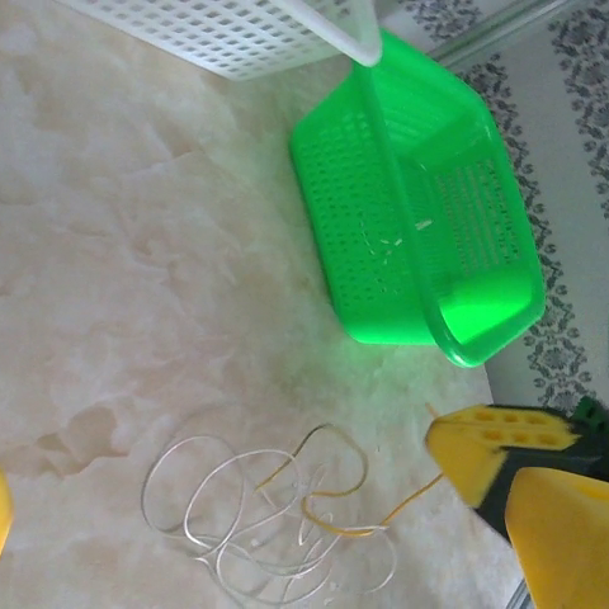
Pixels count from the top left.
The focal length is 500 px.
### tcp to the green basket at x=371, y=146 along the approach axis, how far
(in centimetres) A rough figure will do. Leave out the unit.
29

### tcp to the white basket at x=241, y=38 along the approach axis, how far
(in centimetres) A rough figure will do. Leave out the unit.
28

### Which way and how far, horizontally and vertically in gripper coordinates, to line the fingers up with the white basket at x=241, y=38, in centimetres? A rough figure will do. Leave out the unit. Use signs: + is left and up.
(1, 9)

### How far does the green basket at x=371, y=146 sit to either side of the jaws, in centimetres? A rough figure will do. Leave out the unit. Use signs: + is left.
-8

